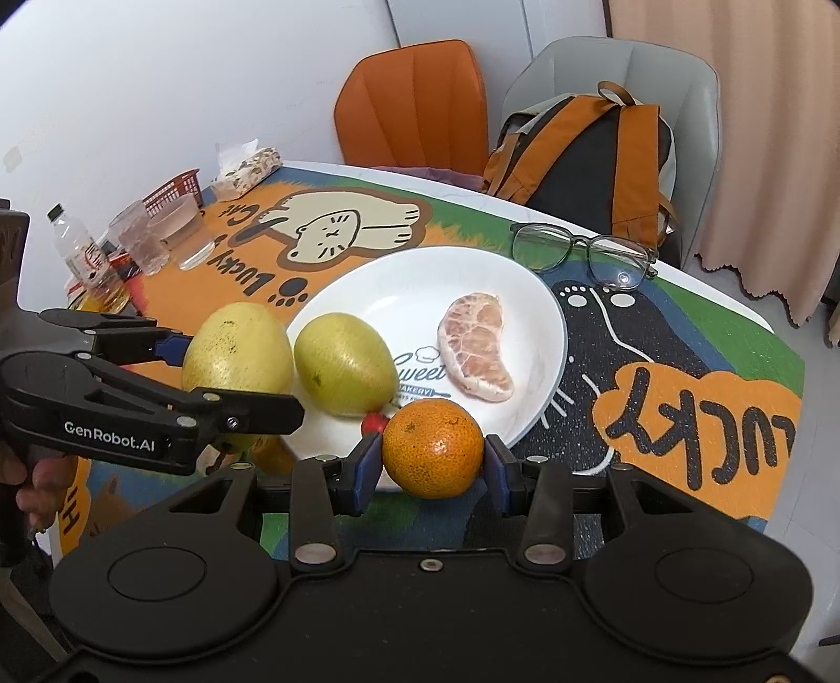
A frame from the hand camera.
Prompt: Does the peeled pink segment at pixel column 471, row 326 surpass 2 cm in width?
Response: yes

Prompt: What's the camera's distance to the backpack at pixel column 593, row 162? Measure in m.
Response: 0.523

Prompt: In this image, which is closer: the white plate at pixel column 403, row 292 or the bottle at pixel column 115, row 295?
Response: white plate

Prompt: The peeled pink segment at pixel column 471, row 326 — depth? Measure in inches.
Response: 10.8

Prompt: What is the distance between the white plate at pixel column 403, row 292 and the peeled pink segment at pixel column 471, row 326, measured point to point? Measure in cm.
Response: 7.5

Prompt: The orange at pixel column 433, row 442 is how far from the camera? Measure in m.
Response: 0.129

